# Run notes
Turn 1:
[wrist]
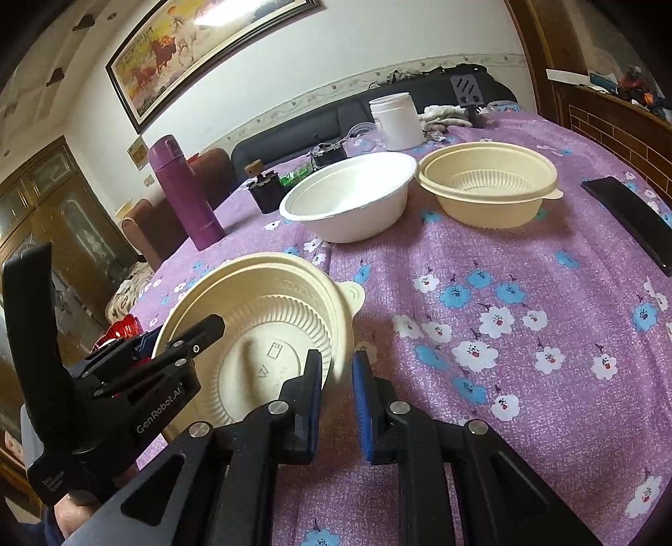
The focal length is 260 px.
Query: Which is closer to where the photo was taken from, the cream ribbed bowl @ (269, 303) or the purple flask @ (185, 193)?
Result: cream ribbed bowl
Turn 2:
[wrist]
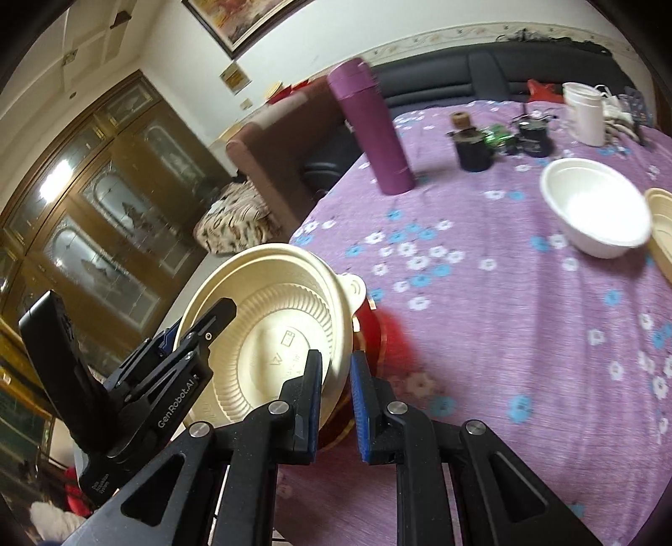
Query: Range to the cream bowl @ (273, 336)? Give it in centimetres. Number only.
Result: 19.0
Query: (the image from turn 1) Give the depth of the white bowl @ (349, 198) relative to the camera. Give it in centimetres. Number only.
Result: 31.3
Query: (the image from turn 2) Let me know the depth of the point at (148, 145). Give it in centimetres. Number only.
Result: 209.7
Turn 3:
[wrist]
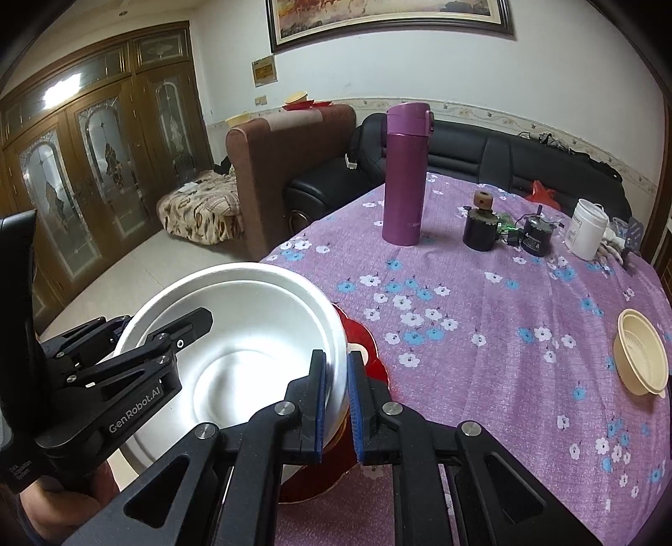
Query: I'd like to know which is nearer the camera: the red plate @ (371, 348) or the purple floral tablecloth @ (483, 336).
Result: red plate
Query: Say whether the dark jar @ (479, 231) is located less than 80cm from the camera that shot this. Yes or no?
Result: Yes
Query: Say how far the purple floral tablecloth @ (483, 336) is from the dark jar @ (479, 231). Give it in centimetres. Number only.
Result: 19.5
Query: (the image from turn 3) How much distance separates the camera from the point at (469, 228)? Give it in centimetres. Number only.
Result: 38.0
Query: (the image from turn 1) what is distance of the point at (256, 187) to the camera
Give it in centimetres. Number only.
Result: 40.5
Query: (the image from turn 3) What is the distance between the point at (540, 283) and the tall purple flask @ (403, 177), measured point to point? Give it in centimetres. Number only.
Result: 27.2
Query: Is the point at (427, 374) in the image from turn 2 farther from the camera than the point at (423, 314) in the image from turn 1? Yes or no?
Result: Yes
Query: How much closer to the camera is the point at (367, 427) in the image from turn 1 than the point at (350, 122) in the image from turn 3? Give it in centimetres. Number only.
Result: 152.3
